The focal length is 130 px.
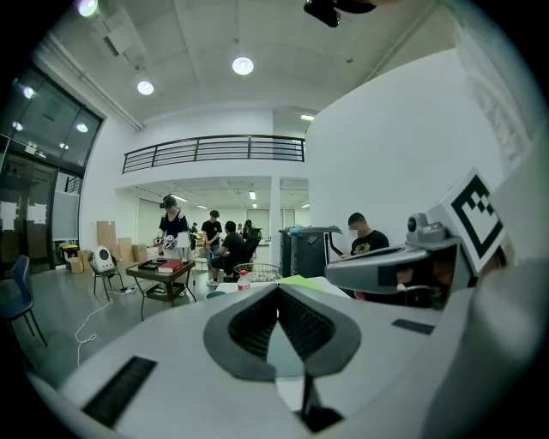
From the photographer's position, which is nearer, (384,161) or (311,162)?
(384,161)

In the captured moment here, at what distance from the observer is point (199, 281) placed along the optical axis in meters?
2.435

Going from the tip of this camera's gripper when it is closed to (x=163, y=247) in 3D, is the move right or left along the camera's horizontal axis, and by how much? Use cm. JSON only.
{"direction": "left", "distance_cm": 158.1}

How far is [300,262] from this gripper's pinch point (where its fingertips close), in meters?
1.578

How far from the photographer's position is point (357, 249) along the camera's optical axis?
1278mm

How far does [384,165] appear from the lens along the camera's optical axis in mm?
1133

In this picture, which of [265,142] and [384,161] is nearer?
[384,161]

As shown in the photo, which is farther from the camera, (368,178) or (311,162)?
(311,162)

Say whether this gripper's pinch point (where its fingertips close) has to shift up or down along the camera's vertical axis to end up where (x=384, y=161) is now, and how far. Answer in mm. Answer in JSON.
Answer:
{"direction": "up", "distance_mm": 713}

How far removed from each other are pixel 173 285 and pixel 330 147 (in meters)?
3.381

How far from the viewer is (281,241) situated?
252.2cm

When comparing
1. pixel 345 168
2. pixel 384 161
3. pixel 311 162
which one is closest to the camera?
pixel 384 161

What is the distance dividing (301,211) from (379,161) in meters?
6.066

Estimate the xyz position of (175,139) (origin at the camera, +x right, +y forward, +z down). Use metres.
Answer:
(-3.159, 3.110, -2.570)

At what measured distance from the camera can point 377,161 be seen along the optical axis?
121.7 centimetres

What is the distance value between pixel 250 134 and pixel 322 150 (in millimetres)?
2254

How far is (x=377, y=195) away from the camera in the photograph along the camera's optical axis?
49.62 inches

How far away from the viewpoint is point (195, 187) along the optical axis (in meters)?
4.042

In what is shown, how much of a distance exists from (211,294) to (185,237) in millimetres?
1338

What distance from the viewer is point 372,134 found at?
121.2 centimetres

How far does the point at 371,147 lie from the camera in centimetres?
127.9

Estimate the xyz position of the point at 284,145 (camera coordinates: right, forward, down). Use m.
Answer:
(0.266, 3.437, -2.169)

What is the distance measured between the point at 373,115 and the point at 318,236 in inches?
68.15

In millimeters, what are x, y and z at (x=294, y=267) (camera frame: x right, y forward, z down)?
(269, 1718, 649)

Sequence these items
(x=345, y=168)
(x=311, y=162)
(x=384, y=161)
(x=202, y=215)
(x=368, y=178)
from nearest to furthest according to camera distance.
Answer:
(x=384, y=161), (x=368, y=178), (x=345, y=168), (x=311, y=162), (x=202, y=215)

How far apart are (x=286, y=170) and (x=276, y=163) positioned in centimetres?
32.1

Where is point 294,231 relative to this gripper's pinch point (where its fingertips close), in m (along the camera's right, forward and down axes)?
(0.245, 1.555, 0.089)
